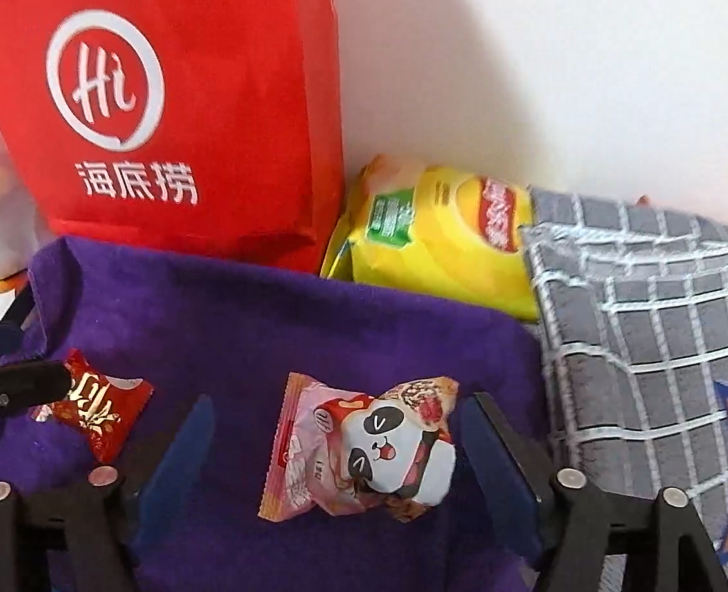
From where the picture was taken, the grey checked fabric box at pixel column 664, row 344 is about 20.7 cm away.
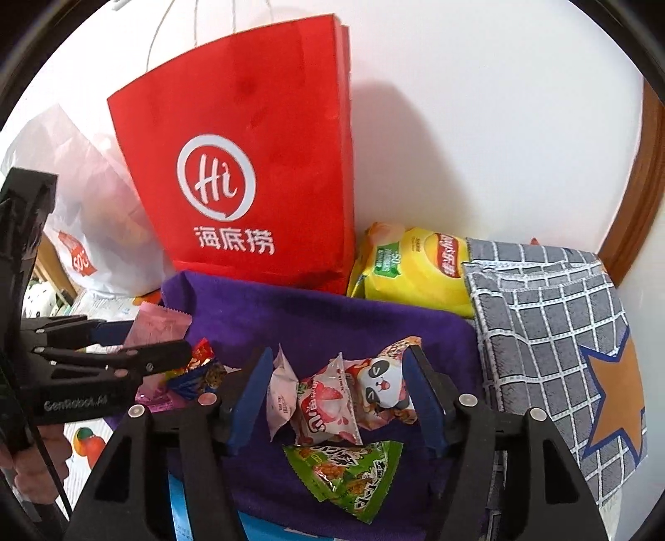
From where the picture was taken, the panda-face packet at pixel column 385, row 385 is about 16.2 cm away.
